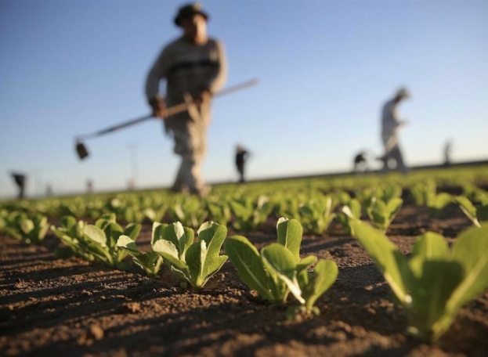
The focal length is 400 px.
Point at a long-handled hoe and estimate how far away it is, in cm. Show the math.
Position in the image: (144, 118)
Edges: (75, 145), (255, 79)
Size in the image = sqrt((255 - 75)^2 + (145 - 79)^2) = 192 px
Physical size: about 163.2 cm
Depth = focal length * physical size / size in the image = 400 * 163.2 / 192 = 340.0 cm
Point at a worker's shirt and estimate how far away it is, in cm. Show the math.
Position in the image: (187, 76)
Edges: (164, 122), (213, 39)
Size in the image = sqrt((213 - 164)^2 + (122 - 39)^2) = 96 px
Physical size: about 90.5 cm
Depth = focal length * physical size / size in the image = 400 * 90.5 / 96 = 377.1 cm
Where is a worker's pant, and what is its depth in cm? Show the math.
Position in the image: (190, 156)
Edges: (189, 191), (192, 121)
Size in the image = sqrt((192 - 189)^2 + (191 - 121)^2) = 70 px
Physical size: about 64.6 cm
Depth = focal length * physical size / size in the image = 400 * 64.6 / 70 = 369.1 cm
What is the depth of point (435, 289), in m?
1.066
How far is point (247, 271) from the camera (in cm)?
121.3
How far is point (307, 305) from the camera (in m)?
1.184
